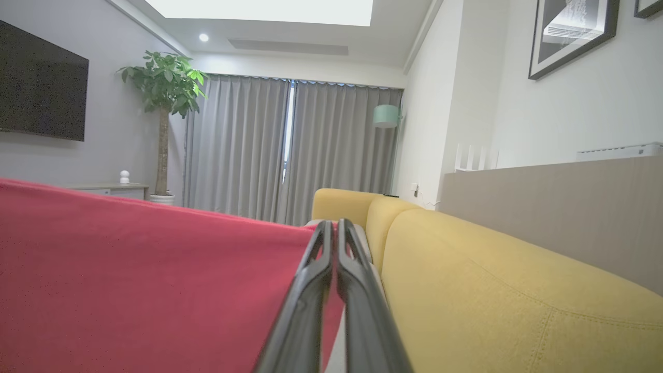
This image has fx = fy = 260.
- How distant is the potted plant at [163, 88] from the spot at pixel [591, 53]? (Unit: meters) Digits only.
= 3.37
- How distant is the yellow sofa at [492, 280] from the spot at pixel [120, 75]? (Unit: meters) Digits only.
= 3.54
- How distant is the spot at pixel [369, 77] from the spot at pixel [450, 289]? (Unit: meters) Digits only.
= 3.37
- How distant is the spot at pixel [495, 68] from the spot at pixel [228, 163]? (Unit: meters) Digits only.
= 3.29
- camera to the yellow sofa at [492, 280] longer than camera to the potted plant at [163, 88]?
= Nope.
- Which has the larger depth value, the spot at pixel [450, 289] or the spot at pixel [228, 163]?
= spot at pixel [228, 163]
